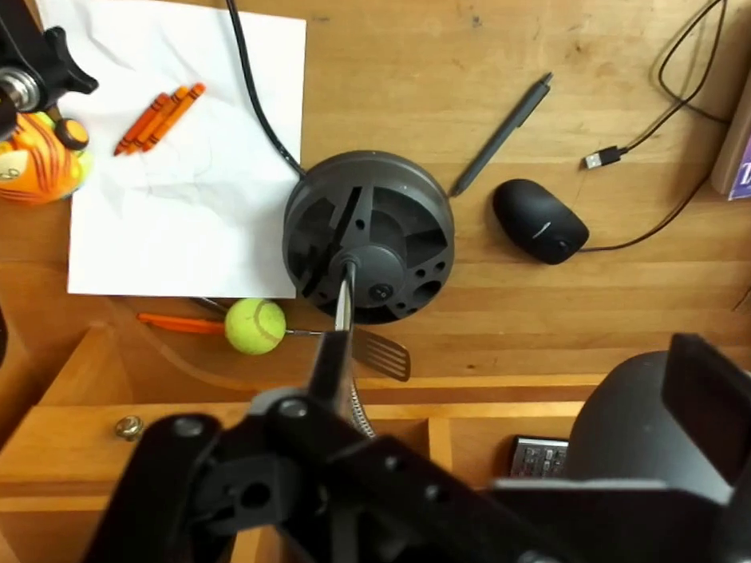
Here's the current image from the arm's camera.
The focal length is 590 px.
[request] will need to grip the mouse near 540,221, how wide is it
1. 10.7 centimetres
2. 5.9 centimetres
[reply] 2
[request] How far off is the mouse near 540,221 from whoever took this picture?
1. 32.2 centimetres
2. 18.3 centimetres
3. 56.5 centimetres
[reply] 3
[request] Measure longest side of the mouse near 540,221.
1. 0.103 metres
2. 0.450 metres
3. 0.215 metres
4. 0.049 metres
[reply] 1
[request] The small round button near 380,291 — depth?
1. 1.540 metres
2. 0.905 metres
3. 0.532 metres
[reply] 3
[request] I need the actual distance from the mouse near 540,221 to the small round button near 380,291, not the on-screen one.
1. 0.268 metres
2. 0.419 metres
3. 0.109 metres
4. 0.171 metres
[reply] 4
